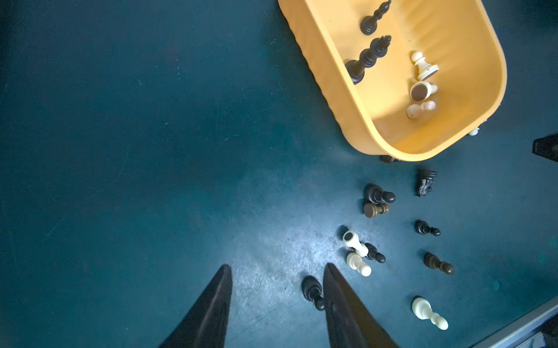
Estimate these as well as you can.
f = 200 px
If this photo were flipped vertically, which side of the dark pawn seen at (311,284) would the black pawn seen at (423,228) appear on, right or left?
right

In a right-to-left scan of the image, is the black pawn seen at (423,228) met before or after the midpoint?
before

